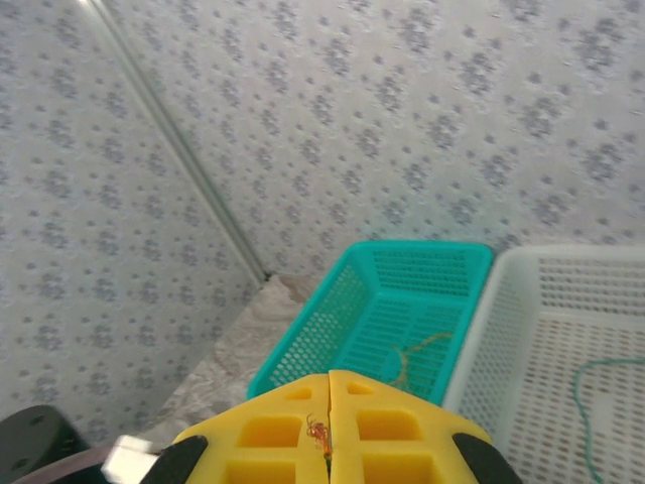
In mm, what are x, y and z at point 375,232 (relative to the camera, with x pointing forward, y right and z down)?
(711, 93, -18)

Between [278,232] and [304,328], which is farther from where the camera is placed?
[278,232]

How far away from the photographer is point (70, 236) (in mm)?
680

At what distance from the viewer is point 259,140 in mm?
714

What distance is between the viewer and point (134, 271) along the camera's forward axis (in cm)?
77.0

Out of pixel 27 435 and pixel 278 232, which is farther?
pixel 278 232

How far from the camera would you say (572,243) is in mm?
524

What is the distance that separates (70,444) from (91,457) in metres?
0.016

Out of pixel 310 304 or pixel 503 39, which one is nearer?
pixel 503 39

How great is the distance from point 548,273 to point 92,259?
0.752 metres

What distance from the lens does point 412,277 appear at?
693mm

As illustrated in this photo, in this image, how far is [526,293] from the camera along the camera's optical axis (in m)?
0.571

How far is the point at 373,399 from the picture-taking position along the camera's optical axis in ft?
0.248

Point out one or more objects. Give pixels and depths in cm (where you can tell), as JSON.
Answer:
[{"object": "tan cable", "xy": [405, 360]}, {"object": "teal basket", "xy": [424, 247], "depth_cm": 64.6}]

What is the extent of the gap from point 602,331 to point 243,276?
0.737m

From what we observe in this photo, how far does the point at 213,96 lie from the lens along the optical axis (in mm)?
702

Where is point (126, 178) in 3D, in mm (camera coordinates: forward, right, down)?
(752, -379, -122)

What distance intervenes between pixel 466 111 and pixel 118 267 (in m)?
0.658
